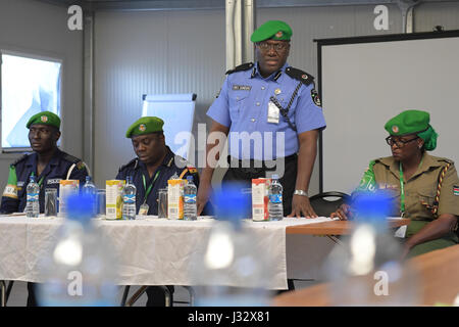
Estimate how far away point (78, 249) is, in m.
1.863
